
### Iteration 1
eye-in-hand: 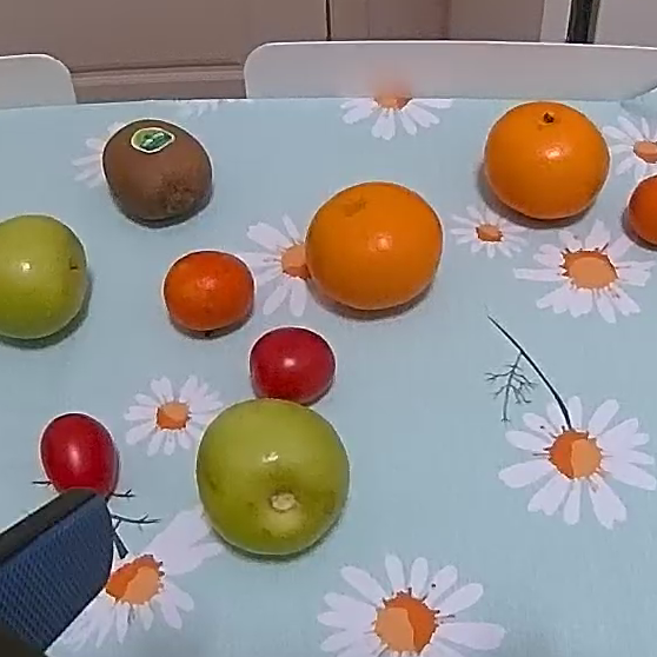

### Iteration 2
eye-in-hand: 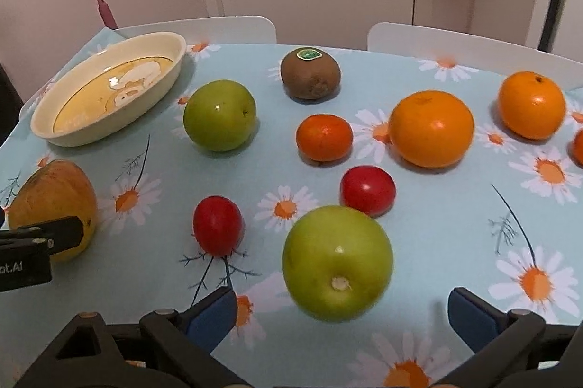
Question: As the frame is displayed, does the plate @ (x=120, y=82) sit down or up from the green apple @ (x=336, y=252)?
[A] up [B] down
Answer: [A] up

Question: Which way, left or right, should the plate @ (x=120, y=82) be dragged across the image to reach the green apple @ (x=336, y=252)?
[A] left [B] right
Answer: [B] right

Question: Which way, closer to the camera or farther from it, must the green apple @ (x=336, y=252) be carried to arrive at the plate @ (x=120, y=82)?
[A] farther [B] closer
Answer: [A] farther

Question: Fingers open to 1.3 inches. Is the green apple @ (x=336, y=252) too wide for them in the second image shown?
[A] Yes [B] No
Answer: [A] Yes

